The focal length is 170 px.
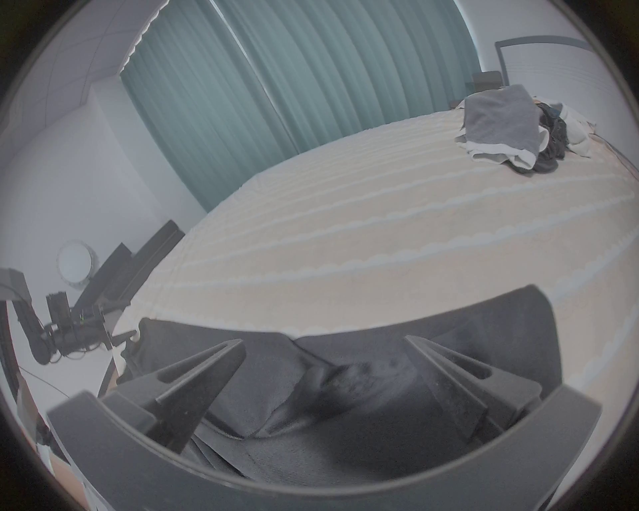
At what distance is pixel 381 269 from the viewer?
16.4 centimetres

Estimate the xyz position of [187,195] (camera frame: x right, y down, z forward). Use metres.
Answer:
(-1.751, -0.803, 1.882)

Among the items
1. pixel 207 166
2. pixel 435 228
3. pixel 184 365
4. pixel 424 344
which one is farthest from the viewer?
pixel 207 166

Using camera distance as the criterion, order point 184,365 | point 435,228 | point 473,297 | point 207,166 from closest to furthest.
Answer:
point 184,365 → point 473,297 → point 435,228 → point 207,166

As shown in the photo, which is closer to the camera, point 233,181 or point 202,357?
point 202,357

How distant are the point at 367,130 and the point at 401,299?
1.11 meters

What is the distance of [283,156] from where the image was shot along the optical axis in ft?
4.83

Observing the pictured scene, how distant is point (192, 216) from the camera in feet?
6.44

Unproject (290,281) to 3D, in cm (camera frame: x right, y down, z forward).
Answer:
(-3.5, 3.1, 20.7)

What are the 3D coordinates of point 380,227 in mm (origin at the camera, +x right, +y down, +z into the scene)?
(77, -36, 209)

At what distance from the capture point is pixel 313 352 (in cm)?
12.0

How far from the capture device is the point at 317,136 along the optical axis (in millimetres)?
1297

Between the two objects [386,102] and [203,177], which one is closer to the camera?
[386,102]

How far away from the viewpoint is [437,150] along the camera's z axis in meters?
0.31

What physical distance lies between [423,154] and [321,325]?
41.5cm

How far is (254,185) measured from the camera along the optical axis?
2.979 ft

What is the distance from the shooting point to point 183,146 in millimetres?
1457

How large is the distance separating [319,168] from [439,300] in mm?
556

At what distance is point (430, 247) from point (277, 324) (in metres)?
0.17

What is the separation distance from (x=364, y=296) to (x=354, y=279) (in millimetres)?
22

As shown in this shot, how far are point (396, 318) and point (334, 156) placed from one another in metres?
0.65

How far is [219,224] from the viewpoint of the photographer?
0.59m

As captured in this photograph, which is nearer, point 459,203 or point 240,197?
point 459,203
